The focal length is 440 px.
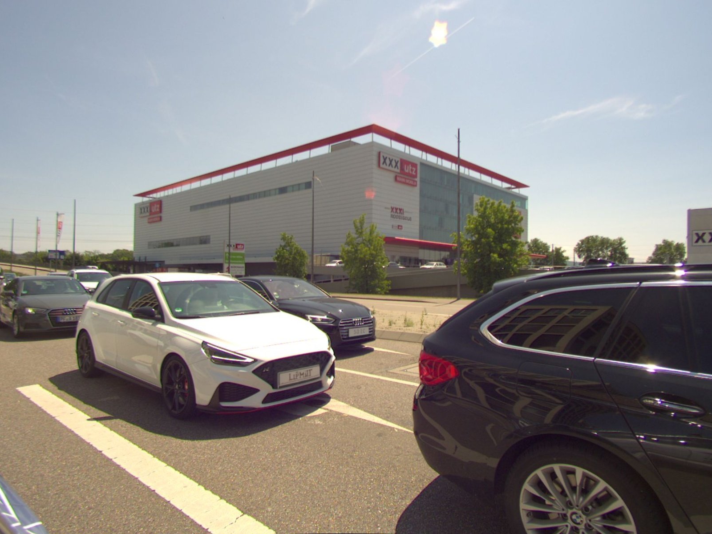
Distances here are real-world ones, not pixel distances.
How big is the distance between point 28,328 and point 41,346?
1118 mm

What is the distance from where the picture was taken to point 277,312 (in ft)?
18.1

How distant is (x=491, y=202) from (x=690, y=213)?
12993mm

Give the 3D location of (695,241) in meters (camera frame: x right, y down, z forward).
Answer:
(22.99, -1.67, 30.48)

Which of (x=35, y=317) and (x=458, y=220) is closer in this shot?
(x=35, y=317)

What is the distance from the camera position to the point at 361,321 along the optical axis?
784 centimetres

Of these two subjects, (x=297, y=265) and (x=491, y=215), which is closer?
(x=491, y=215)

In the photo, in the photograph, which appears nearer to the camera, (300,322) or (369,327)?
(300,322)

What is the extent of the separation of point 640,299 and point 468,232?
112 feet

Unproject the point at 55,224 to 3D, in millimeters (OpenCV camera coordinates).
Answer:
(-50135, -6874, 73362)

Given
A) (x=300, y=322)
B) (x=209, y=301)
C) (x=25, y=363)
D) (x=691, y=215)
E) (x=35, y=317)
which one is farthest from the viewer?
(x=691, y=215)

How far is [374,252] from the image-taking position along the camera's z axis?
4250 centimetres

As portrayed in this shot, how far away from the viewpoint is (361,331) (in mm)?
7780

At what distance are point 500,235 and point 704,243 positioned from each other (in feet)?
42.4

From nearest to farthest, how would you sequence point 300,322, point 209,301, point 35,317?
1. point 300,322
2. point 209,301
3. point 35,317

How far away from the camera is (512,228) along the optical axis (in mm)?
33366

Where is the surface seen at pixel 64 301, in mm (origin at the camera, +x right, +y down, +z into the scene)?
(-6752, 786, 10168)

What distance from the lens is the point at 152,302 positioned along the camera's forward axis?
4954 millimetres

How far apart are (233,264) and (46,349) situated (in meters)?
48.3

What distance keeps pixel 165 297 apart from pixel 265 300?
1.29 metres

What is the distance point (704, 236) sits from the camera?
30098 mm

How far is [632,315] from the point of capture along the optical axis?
2.04m

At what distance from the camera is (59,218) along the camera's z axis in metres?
73.4
